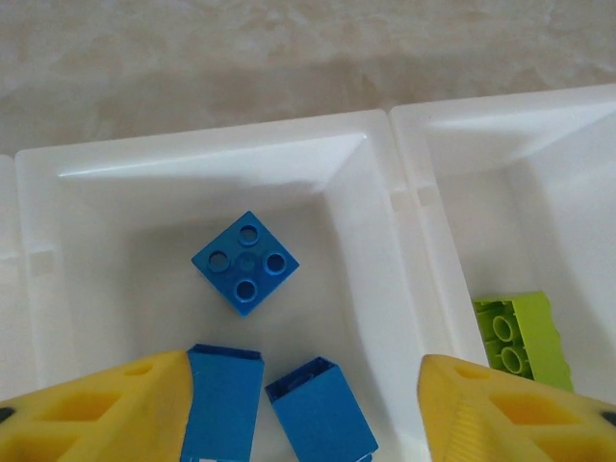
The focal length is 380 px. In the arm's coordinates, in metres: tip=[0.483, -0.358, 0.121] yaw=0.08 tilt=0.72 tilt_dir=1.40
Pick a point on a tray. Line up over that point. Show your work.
Tray: pixel (409, 279)
Where the gripper would land: (260, 350)
Gap right in the image ≈ 0.038 m
Gap up in the image ≈ 0.026 m
Image right, in the arm's axes = (cos(yaw), sin(yaw)) = (cos(0.08), sin(0.08)) = (0.997, 0.080)
Image up, in the arm's axes = (-sin(yaw), cos(yaw)) = (-0.080, 0.997)
Move = gap right × image right + gap up × image up = 0.038 × (0.997, 0.080) + 0.026 × (-0.080, 0.997) = (0.036, 0.029) m
New position = tip + move = (0.483, -0.358) + (0.036, 0.029) = (0.519, -0.329) m
Distance to move = √(0.036² + 0.029²) = 0.046 m
Already lined up (within 0.02 m)? 0.046 ≥ 0.02, so no
